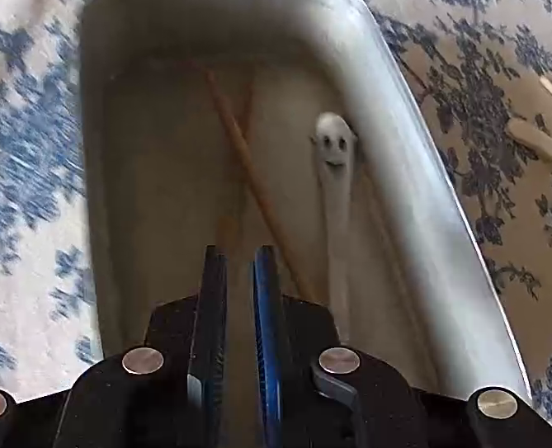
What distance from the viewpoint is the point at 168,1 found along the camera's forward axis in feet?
0.64

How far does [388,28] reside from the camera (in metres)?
0.28

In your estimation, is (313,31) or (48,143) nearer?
(48,143)

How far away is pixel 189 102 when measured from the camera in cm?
22.4

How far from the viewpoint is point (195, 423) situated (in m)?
0.08

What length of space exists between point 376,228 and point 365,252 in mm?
13

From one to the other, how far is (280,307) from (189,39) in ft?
0.52

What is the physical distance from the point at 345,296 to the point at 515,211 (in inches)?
4.14

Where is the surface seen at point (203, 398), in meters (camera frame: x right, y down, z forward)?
(-0.011, 0.029, 0.080)

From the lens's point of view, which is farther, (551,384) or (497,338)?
(551,384)

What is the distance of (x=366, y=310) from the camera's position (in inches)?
7.95

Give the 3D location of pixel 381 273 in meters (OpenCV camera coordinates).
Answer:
(0.044, 0.021, 0.209)

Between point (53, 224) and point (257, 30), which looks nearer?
point (53, 224)

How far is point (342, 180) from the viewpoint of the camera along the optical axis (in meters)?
0.22

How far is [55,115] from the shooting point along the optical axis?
0.21 meters

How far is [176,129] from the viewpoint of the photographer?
0.713ft

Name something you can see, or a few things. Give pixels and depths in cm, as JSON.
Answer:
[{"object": "brown chopstick", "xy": [242, 153], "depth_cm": 21.7}, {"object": "smiley-handled metal spoon", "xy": [333, 153], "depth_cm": 22.4}, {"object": "metal tray", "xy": [441, 186], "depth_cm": 17.1}]

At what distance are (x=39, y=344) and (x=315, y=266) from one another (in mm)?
111
